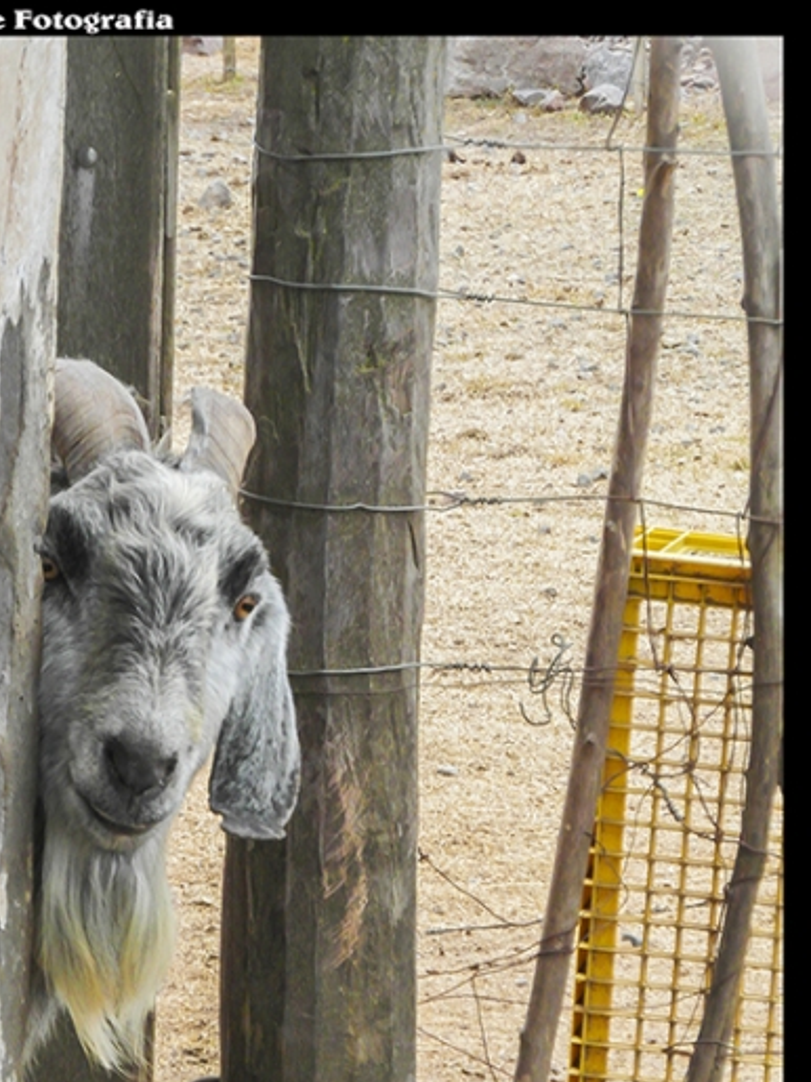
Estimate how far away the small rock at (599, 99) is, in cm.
2509.4
